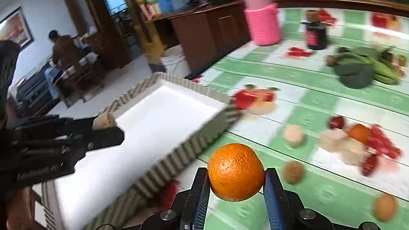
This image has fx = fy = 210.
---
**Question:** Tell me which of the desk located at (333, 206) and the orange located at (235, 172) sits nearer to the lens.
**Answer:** The orange.

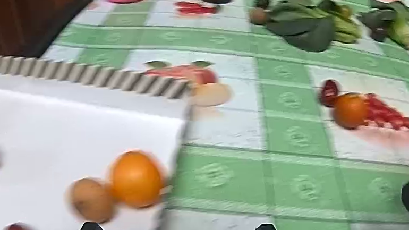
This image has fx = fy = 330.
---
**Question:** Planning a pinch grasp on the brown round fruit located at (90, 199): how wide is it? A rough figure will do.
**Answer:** Roughly 26 millimetres.

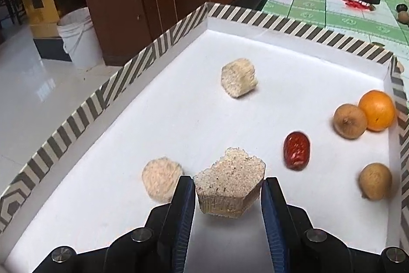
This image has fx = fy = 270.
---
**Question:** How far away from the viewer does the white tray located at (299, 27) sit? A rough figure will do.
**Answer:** Roughly 274 millimetres.

